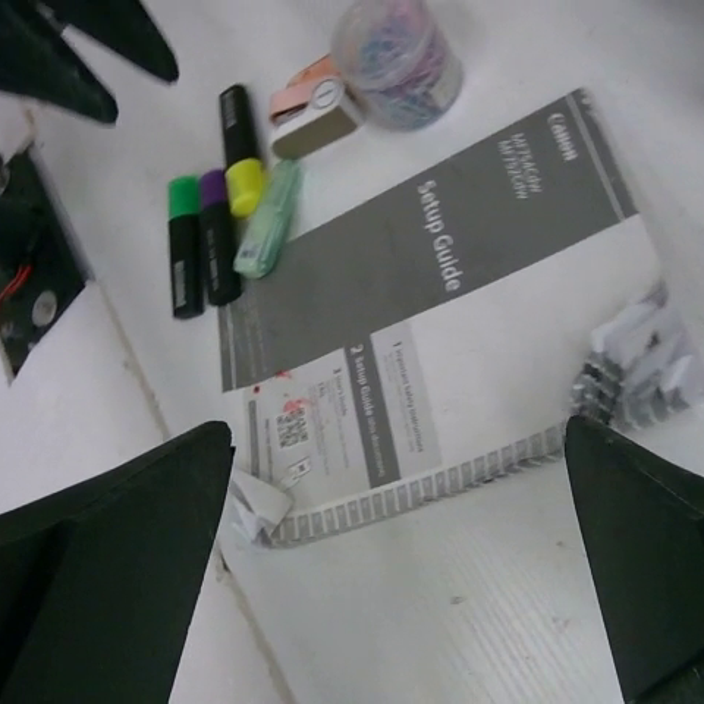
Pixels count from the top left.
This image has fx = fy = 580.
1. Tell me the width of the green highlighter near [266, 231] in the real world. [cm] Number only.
2.5
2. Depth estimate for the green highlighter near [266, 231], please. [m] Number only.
0.367
